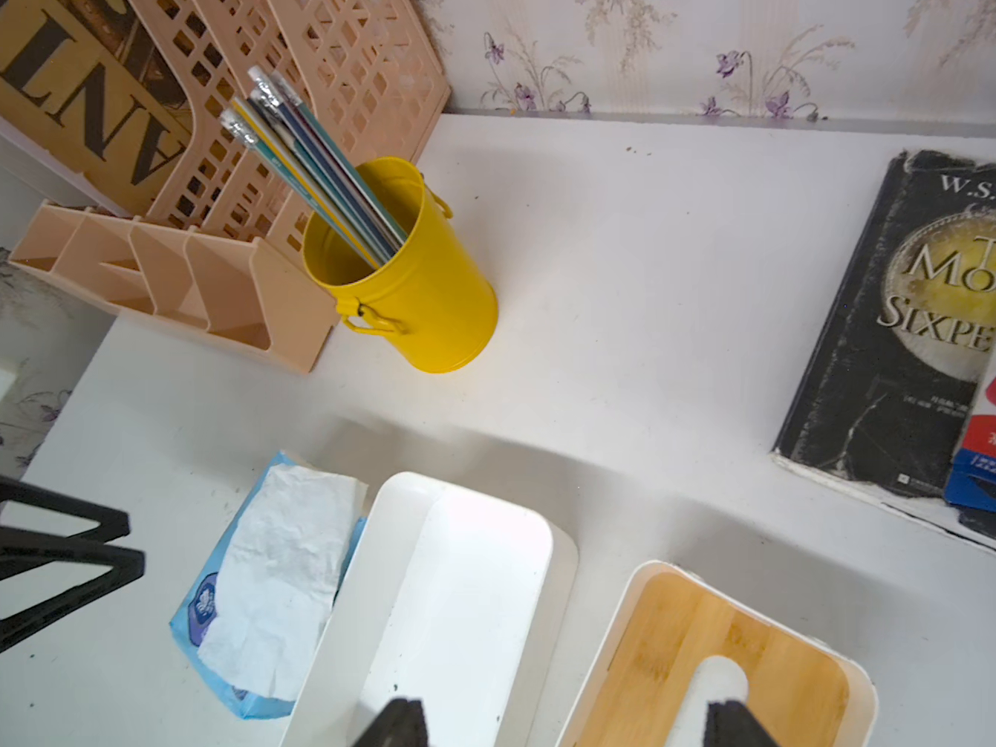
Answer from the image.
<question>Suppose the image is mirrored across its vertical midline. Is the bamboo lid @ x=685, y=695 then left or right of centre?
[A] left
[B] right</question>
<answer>A</answer>
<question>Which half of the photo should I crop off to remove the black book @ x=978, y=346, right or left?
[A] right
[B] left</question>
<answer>A</answer>
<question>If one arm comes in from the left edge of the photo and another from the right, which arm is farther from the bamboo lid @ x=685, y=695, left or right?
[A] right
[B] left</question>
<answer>B</answer>
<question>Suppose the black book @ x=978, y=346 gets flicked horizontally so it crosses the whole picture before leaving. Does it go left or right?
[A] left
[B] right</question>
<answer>A</answer>
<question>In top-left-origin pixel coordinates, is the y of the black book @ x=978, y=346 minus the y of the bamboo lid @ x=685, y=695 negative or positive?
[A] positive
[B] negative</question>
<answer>B</answer>
